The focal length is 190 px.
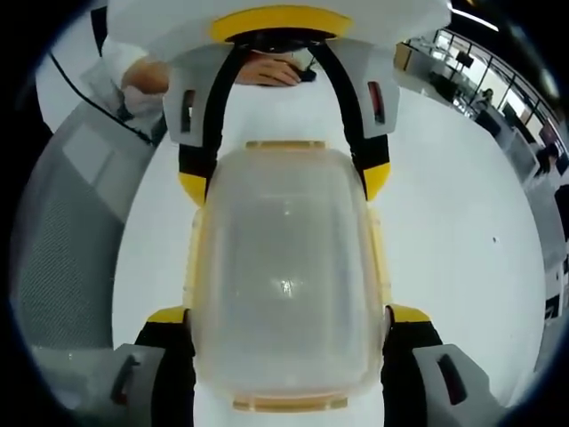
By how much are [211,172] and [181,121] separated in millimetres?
41

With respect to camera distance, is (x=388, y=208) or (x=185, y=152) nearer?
(x=185, y=152)

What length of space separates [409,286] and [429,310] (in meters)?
0.04

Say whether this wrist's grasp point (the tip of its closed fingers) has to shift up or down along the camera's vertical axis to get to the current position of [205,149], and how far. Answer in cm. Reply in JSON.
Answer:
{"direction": "up", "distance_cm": 9.6}

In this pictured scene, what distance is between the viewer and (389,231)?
0.621 feet

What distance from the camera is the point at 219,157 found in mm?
232

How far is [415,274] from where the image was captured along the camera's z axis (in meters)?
0.17

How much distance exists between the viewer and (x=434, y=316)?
0.14 meters

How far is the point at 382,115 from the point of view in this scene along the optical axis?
0.254 feet

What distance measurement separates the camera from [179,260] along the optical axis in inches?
6.72

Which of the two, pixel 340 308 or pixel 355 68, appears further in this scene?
pixel 340 308

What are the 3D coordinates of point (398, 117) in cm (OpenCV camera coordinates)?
(22.9, -21.0, 30.1)

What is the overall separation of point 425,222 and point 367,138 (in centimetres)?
17.6

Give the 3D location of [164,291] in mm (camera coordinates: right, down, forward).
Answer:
(-129, 75, 155)

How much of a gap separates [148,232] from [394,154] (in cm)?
35.7

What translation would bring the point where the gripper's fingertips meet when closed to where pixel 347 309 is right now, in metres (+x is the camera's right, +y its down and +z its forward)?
(0.031, 0.010, -0.006)

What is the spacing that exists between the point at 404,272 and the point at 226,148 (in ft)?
0.89

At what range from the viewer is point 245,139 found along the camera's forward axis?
24.8cm

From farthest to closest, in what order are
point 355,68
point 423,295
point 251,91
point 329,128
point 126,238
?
point 251,91 → point 329,128 → point 126,238 → point 423,295 → point 355,68

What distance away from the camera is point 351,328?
0.376 ft

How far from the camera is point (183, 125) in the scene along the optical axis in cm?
8.2

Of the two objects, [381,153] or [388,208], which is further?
[388,208]

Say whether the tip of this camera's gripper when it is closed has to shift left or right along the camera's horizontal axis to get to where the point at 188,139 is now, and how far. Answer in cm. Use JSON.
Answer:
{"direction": "left", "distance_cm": 6.7}

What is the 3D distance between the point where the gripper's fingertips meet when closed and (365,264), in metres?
0.05

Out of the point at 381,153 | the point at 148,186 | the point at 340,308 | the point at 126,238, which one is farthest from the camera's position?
the point at 148,186

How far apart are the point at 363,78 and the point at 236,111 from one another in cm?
28.3

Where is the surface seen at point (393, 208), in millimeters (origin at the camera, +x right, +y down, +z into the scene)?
(127, -13, 203)
